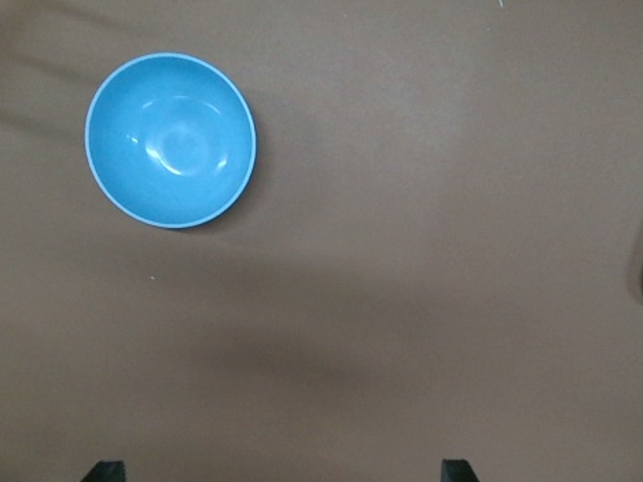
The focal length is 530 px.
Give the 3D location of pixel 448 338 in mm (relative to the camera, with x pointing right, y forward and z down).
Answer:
(119, 493, 91)

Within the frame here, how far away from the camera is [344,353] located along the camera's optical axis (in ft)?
1.622

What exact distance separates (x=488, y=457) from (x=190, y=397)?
0.969 ft

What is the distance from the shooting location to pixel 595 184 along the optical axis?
0.476 metres

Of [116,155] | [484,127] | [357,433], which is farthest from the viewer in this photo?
[357,433]

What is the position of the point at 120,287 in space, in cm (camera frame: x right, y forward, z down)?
(-18.5, 48.5, 4.3)

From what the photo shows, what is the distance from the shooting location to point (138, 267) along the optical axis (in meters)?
0.483

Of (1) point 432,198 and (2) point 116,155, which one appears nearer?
(2) point 116,155

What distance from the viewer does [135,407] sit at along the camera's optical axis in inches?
19.68

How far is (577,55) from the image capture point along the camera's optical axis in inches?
18.19

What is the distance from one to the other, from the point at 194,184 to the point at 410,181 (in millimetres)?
188

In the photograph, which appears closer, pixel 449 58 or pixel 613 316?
pixel 449 58

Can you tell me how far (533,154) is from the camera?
0.473 meters

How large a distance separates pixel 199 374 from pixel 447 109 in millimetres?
329

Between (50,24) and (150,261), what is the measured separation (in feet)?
0.712

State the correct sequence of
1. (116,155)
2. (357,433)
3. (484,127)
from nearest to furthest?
(116,155)
(484,127)
(357,433)

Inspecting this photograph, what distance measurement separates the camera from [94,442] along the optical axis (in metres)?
0.504

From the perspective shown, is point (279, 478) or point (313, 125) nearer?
point (313, 125)

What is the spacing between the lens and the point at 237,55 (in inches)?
18.12

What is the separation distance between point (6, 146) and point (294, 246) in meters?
0.268

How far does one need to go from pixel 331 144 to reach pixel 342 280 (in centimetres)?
12.2

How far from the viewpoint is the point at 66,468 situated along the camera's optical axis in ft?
1.665

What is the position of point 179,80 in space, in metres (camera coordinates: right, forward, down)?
(-0.115, 0.435, -0.129)
